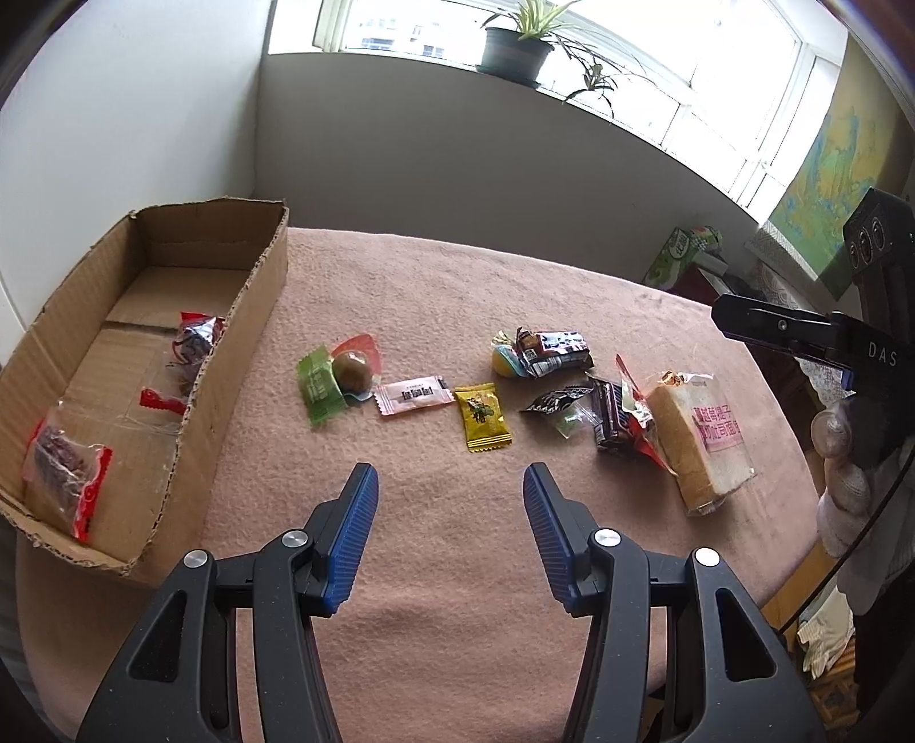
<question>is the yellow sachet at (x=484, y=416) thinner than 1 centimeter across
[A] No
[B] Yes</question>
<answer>A</answer>
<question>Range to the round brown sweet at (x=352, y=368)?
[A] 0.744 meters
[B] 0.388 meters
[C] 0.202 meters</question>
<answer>C</answer>
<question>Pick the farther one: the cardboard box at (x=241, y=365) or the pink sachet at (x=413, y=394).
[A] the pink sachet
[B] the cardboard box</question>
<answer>A</answer>
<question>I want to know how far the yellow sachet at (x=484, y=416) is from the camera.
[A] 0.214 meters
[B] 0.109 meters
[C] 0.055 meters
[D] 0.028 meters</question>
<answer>A</answer>
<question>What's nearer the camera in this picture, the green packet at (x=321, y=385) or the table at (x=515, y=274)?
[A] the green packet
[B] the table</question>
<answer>A</answer>
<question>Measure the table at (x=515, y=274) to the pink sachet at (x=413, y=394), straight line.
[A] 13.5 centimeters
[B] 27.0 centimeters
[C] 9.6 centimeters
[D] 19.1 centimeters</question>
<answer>D</answer>
